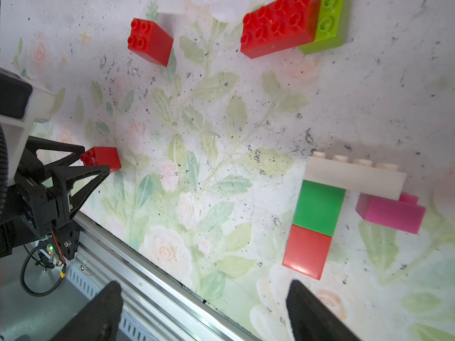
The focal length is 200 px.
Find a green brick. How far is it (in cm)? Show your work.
Pixel: (320, 202)
Endpoints: (313, 230), (324, 184)
Size in the image = √((324 - 313)² + (230 - 184)²) = 47 px
Actual size ≈ 3.8 cm
Distance from the camera = focal length · actual size / size in the image = 200 · 3.8 / 47 = 16.2 cm
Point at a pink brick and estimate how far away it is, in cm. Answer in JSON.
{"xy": [399, 214], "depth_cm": 14.5}
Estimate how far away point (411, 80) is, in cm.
15.9
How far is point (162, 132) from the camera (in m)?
0.274
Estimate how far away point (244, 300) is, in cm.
23.8
